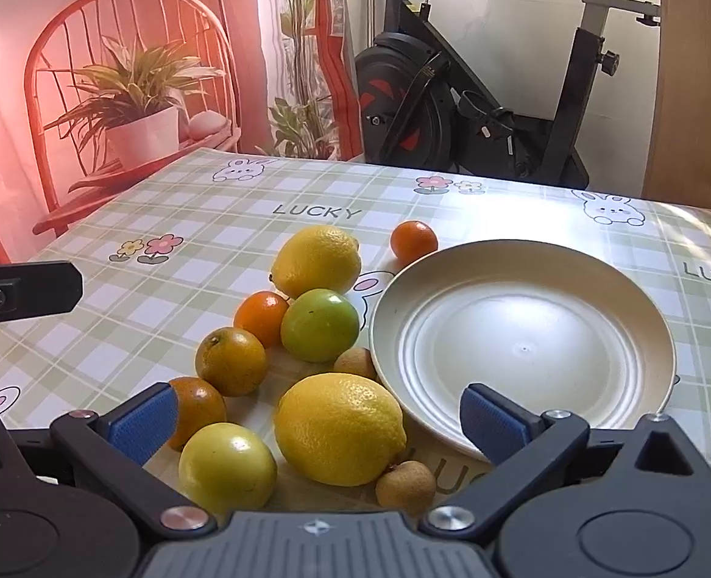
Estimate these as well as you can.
[request] Report the depth value at the yellow-green fruit seen at (227, 465). (in centimetres) No need to be exact.
[reply] 18 cm
[request] Compare the large lemon seen at (339, 428) with the empty cream plate seen at (524, 337): which one is closer to the camera?
[reply] the large lemon
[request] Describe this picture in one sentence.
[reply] A gripper with blue pads is held over a table where lemons, small orange fruits, green fruits and small brown round items lie beside an empty cream dish, with a potted plant on a chair and an exercise bike behind.
[request] From the viewpoint of this shot, is the green fruit seen at (320, 325) under 12 cm away? Yes or no?
[reply] no
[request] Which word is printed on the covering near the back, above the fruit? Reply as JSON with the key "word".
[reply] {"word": "LUCKY"}
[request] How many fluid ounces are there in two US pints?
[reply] There are 32 US fluid ounces in two US pints.
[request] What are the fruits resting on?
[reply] A table with a checked tablecloth
